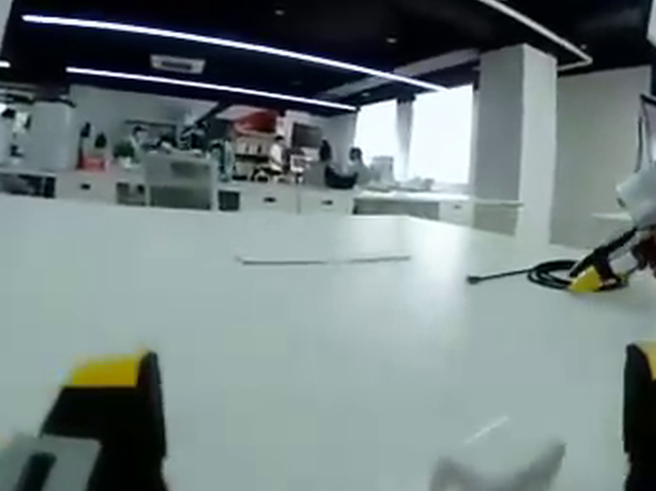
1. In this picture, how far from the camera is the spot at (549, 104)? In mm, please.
Somewhere near 4380 mm.
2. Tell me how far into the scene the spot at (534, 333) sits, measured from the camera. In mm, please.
Around 341 mm.
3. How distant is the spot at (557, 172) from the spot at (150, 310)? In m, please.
I'd say 5.986 m.
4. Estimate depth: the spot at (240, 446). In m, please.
0.189 m, roughly.
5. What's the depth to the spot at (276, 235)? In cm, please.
Estimated at 81.4 cm.
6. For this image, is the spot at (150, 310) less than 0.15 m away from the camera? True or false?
false
